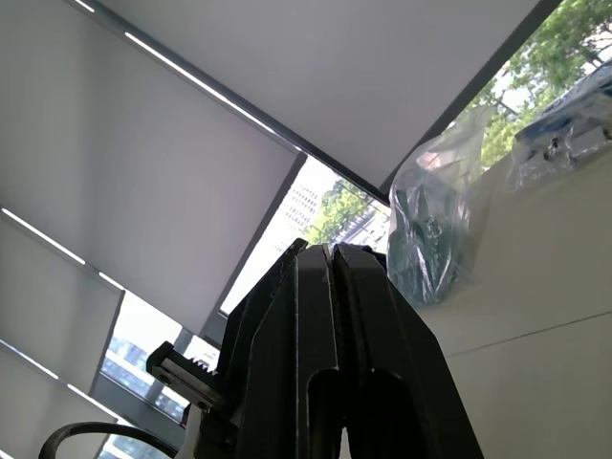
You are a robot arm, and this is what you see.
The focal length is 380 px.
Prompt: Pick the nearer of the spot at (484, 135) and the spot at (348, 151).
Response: spot at (484, 135)

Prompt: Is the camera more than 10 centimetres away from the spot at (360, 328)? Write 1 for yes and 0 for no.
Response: 0

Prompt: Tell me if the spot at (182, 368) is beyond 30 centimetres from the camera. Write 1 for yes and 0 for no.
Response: 0

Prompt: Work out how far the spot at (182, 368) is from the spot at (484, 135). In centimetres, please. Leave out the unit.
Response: 51.4

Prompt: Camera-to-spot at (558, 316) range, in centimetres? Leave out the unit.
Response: 32.2

